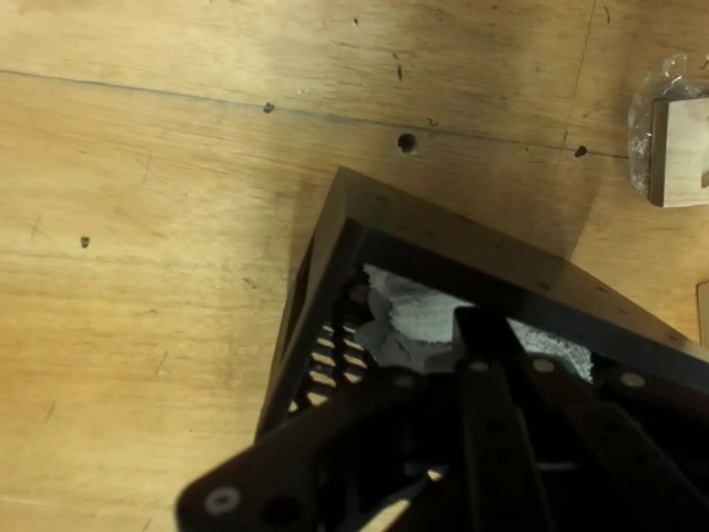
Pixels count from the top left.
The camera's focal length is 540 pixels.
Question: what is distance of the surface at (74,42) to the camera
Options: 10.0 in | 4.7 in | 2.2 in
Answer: 10.0 in

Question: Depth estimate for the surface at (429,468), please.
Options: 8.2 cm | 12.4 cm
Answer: 12.4 cm

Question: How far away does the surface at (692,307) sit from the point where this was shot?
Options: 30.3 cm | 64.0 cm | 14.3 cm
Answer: 30.3 cm

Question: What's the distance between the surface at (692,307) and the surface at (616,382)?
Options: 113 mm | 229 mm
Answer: 229 mm

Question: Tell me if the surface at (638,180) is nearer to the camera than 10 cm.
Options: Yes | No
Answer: No

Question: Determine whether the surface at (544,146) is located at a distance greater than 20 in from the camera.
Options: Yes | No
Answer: No

